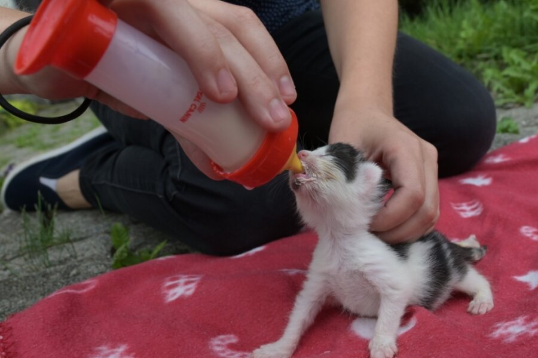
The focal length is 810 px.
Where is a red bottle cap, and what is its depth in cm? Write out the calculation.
Position in the image: (266, 158)
Opposite edges: (236, 182), (298, 129)
Size in pixels = √((298 − 236)² + (182 − 129)²) = 82 px
True size ≈ 4.4 cm
Distance = focal length × true size ÷ size in pixels = 810 × 4.4 ÷ 82 = 43.5 cm
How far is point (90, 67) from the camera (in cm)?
39.8
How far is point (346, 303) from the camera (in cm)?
51.3
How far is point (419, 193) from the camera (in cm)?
48.8
